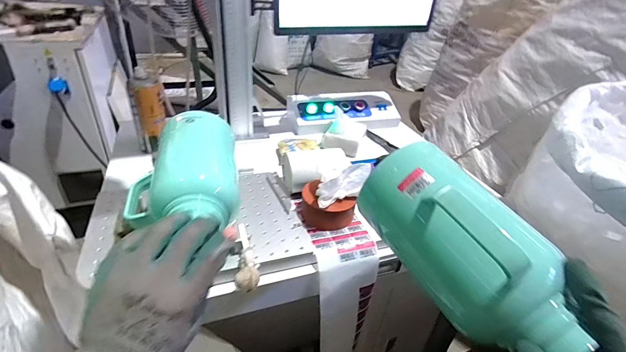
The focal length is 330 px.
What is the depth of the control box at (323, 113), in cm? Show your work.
Opposite edges: (286, 116), (395, 106)
Real size ≈ 30.8 cm
Size in the image = √((395 − 286)² + (116 − 106)²) = 109 px
Distance from the camera = focal length × real size ÷ size in the image = 330 × 30.8 ÷ 109 = 93.2 cm
